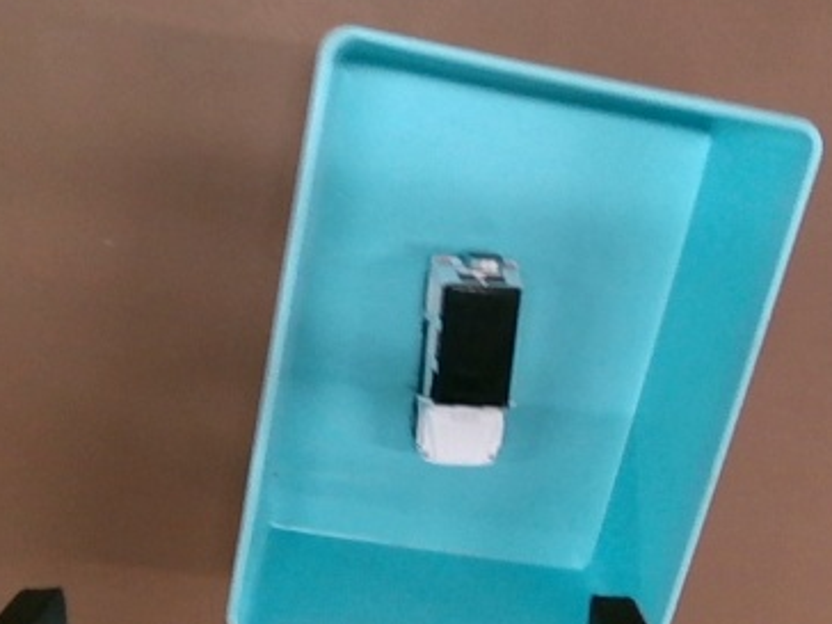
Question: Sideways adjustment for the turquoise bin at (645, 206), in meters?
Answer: right: 0.163

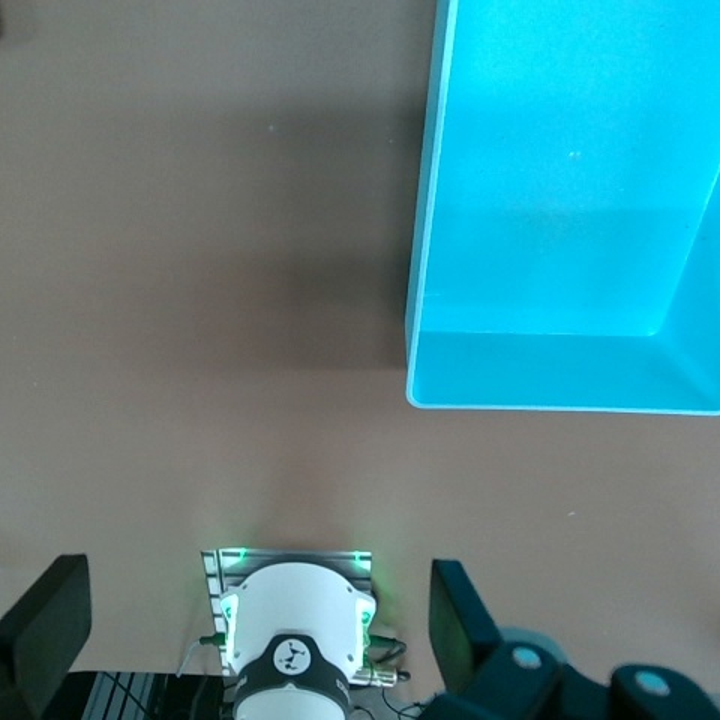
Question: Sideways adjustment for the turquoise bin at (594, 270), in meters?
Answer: right: 0.252

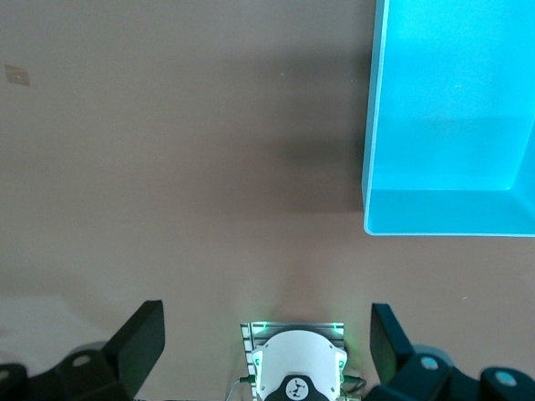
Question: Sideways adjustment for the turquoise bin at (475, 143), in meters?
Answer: right: 0.263

